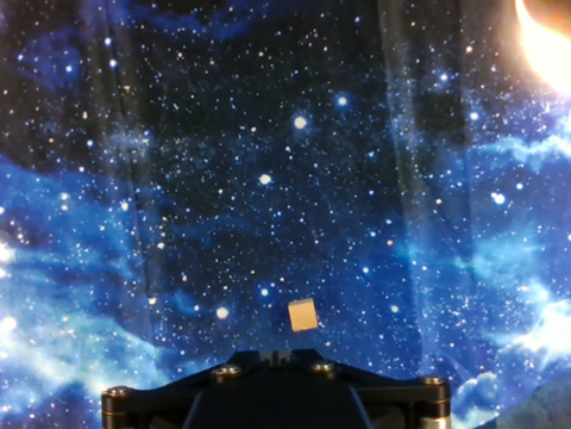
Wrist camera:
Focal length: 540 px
1. How far back from the lens is the spot at (202, 291) (cm)? Leave out the unit.
42.7
2. Range to the spot at (188, 117) (cm)? Leave out the unit.
42.6
3. Between the spot at (173, 366) and the spot at (180, 140), how far is it (cm)? Leave out the unit.
18.0
4. What's the distance to the spot at (533, 340) from the camera position (cm)? Leave out the unit.
42.1
5. How far into the scene is the spot at (180, 140), counting from the camera (cm)? Leave out the unit.
42.6
